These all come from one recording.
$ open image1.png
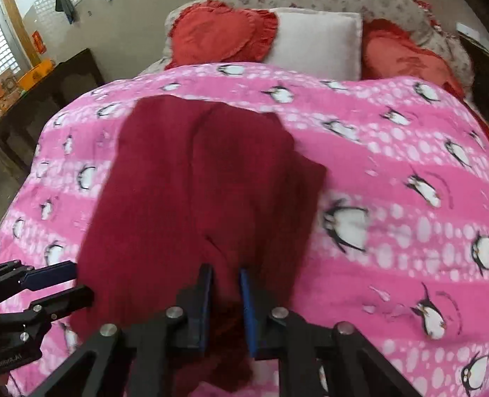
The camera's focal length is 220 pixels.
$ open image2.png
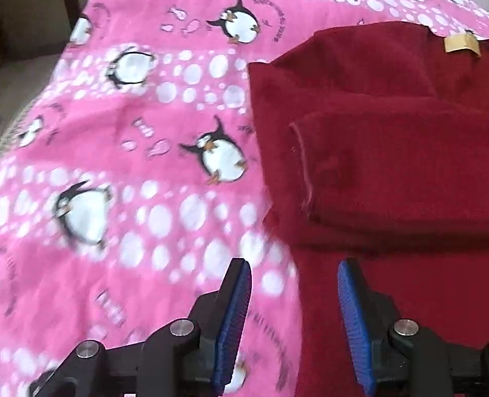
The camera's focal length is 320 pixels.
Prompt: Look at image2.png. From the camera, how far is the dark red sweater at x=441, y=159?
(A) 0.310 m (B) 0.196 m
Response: (B) 0.196 m

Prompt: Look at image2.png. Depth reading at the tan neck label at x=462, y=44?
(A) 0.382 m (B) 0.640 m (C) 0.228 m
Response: (C) 0.228 m

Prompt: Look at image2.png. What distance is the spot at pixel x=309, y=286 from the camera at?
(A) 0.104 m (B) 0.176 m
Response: (B) 0.176 m

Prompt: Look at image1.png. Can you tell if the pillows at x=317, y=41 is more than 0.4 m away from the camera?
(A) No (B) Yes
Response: (B) Yes

